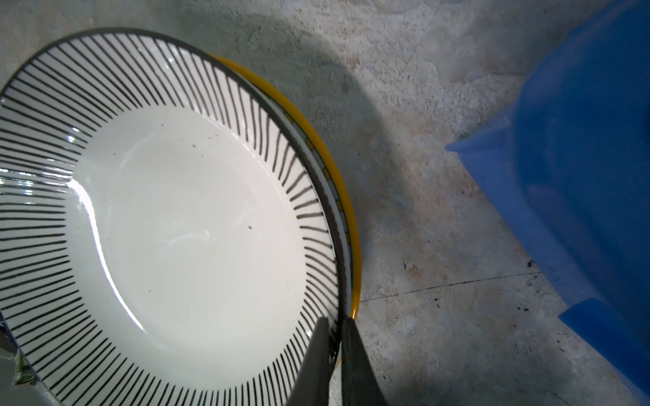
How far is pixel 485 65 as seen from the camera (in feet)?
0.39

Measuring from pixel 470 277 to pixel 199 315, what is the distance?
0.527 feet

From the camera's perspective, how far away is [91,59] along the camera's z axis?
0.10 meters

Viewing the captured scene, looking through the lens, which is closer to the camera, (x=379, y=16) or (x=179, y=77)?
(x=179, y=77)

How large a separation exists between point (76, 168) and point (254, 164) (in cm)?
10.4

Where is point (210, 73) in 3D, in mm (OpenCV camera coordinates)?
(-49, -47, 91)

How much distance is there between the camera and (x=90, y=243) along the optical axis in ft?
0.45

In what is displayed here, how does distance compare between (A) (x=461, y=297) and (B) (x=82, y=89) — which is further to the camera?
(A) (x=461, y=297)

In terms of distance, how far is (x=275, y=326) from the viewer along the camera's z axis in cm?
12.3

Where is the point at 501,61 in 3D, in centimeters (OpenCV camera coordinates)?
(8.5, -6.6, 11.6)

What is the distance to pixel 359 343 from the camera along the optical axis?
7.4 cm

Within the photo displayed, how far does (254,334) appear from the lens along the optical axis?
12.7 cm

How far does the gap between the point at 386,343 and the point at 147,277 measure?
0.15 meters

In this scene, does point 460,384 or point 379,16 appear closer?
point 379,16

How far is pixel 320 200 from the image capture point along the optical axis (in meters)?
0.08

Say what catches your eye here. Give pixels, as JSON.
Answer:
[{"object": "yellow-rimmed plate", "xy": [355, 246]}, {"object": "blue plastic bin", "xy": [581, 175]}]

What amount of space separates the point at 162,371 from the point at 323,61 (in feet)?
0.64

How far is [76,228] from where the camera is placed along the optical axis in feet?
0.44
